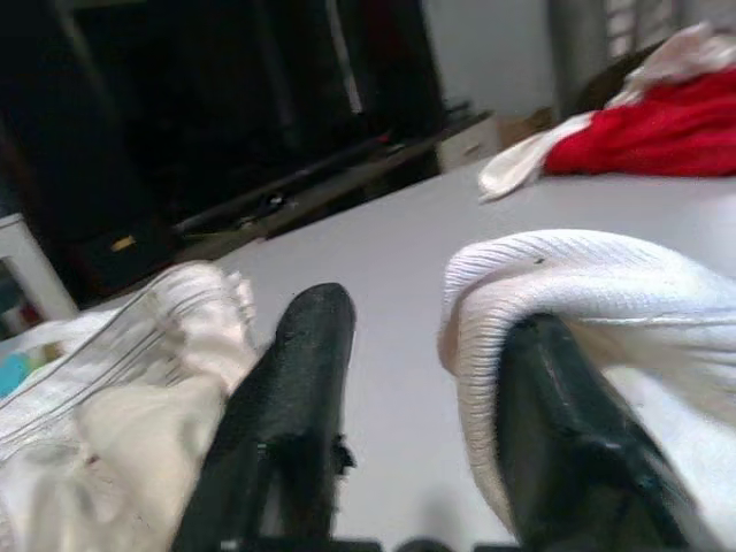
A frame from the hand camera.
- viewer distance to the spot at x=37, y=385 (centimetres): 35.9
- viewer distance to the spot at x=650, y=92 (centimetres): 68.3
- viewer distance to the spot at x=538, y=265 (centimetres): 8.4
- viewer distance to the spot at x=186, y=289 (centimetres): 34.2
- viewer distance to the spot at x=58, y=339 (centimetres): 51.4
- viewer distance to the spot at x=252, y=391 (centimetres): 6.7
